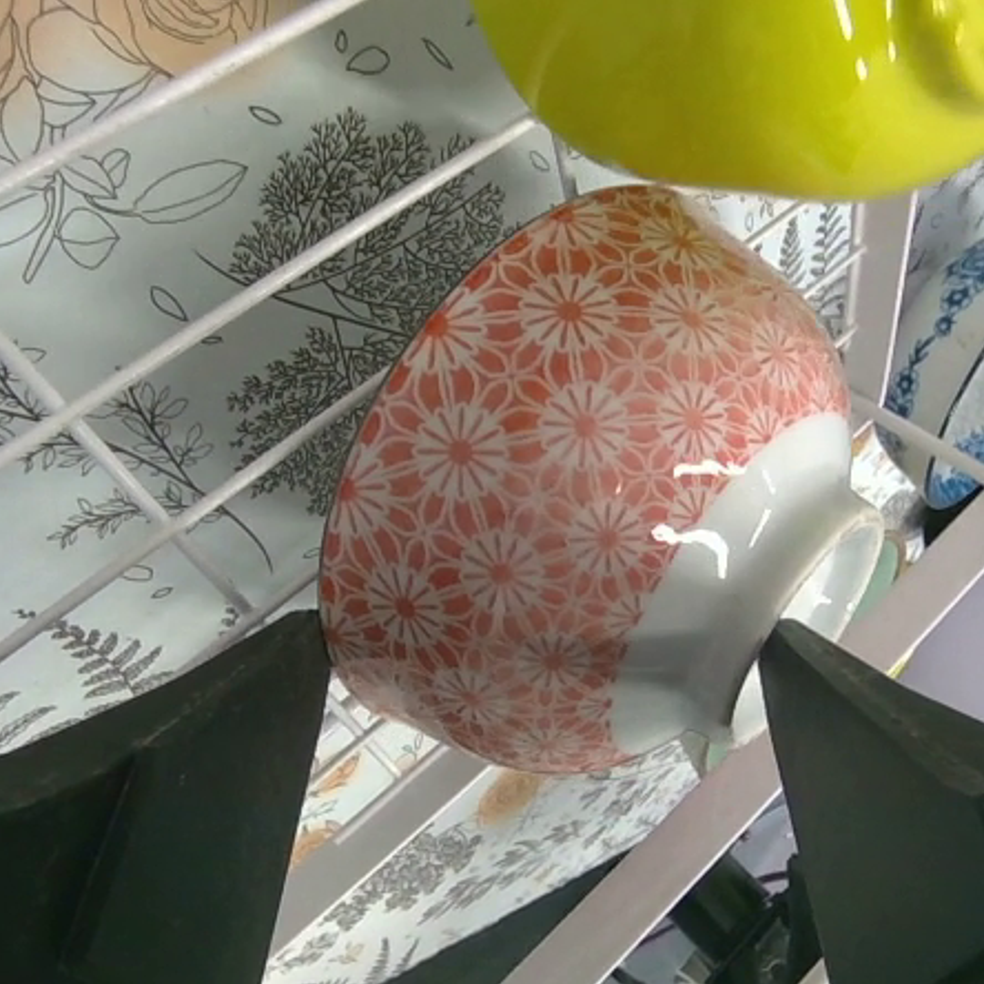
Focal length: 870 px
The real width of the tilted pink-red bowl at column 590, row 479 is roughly 6.5 centimeters.
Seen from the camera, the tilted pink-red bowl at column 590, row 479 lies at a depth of 11.4 centimeters.
